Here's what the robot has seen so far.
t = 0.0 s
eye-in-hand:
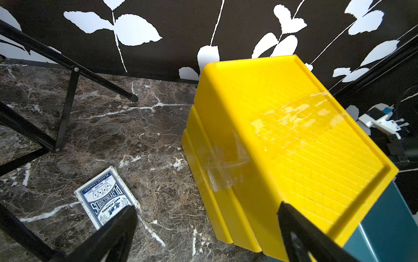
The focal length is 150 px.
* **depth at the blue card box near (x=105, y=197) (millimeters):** 258
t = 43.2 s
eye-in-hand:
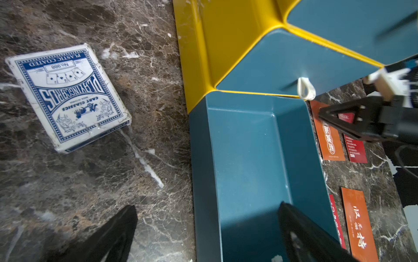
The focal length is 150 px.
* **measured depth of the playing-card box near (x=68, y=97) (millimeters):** 141
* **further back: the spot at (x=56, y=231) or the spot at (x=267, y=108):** spot at (x=267, y=108)
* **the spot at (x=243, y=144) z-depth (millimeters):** 229
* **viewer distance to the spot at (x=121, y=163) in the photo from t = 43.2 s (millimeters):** 162
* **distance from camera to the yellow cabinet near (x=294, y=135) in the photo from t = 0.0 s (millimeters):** 163
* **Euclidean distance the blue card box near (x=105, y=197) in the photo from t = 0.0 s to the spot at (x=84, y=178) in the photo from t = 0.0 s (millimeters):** 64
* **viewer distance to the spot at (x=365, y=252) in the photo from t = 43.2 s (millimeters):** 308
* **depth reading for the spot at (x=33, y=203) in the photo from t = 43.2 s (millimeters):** 126
